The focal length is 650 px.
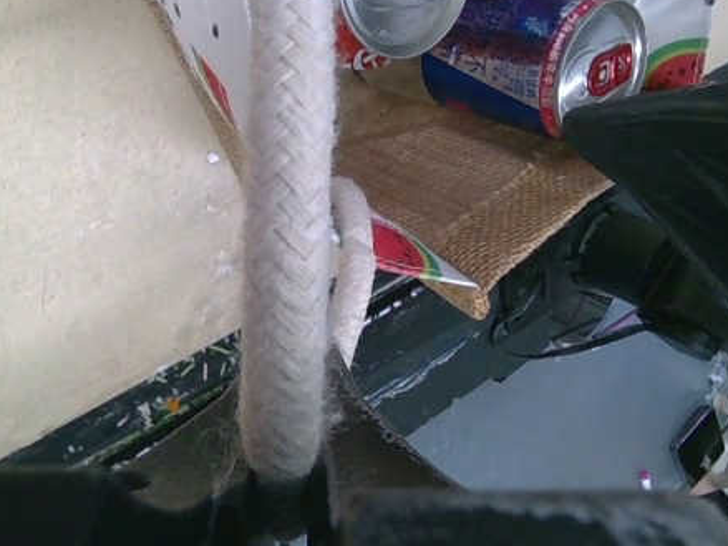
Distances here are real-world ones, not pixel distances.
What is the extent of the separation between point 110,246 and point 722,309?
0.352 m

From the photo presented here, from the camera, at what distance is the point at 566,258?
497 millimetres

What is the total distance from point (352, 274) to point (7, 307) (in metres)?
0.180

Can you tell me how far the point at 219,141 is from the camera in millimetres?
297

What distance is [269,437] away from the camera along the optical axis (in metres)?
0.082

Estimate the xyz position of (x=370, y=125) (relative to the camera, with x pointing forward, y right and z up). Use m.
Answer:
(0.314, 0.003, 0.072)

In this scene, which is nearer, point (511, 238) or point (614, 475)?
point (511, 238)

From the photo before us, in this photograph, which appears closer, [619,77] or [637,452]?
[619,77]

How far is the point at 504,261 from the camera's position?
0.687ft

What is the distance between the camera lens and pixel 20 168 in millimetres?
248

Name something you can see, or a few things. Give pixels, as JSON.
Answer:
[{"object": "white handle", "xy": [286, 176]}]

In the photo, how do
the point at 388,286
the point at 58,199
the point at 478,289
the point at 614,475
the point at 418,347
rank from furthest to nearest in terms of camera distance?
1. the point at 614,475
2. the point at 418,347
3. the point at 388,286
4. the point at 58,199
5. the point at 478,289

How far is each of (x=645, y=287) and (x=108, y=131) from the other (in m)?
0.365

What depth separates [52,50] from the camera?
23.8 cm

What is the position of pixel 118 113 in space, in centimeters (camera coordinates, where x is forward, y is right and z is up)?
(26.3, -10.3, 6.7)

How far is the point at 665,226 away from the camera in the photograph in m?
0.179

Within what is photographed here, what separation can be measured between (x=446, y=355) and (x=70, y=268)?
10.52 inches

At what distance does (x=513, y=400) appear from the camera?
1.767 ft
